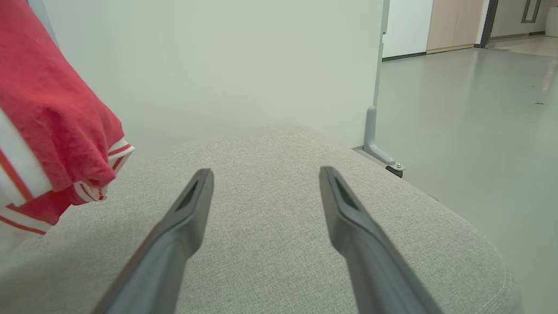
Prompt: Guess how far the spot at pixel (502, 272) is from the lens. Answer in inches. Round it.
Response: Maybe 11in.

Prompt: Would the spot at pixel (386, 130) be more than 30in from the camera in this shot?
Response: Yes.

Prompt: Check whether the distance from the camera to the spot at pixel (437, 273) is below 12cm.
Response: No.

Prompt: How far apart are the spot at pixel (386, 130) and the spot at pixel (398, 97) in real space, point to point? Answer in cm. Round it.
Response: It's about 89cm.

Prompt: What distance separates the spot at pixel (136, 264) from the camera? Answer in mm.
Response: Around 63mm.

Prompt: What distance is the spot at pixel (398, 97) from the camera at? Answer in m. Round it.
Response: It's 2.60m away.

